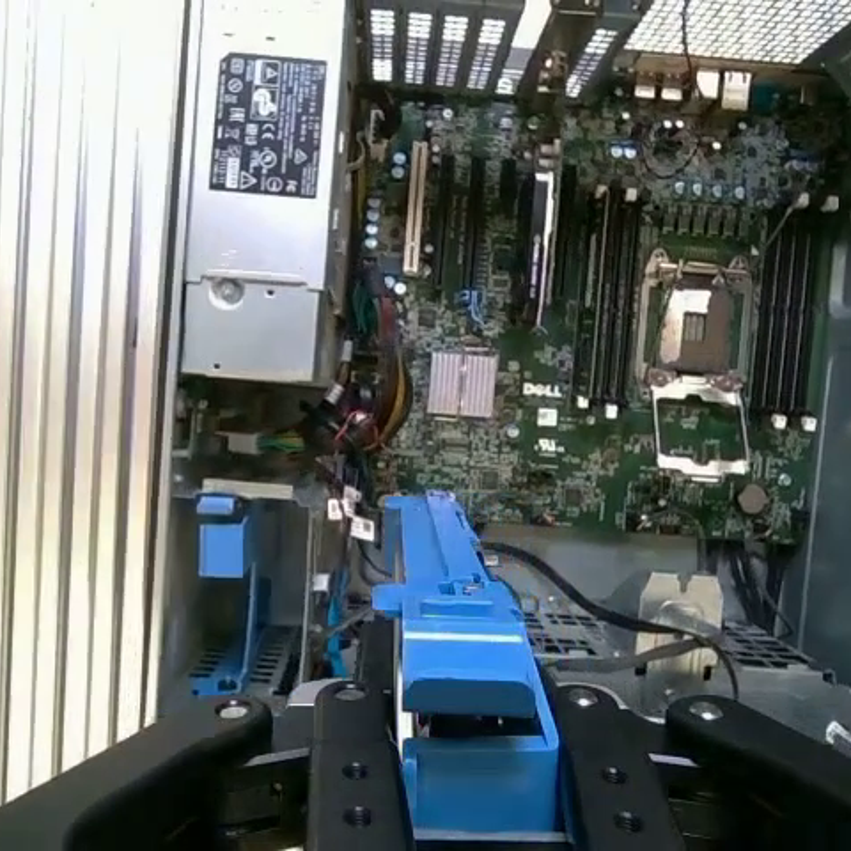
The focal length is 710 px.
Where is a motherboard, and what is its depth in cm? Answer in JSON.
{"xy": [607, 282], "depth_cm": 48.0}
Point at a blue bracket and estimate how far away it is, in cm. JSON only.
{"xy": [468, 665], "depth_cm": 10.4}
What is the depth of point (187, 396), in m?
0.359
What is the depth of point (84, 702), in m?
0.521
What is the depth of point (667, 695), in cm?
41.1
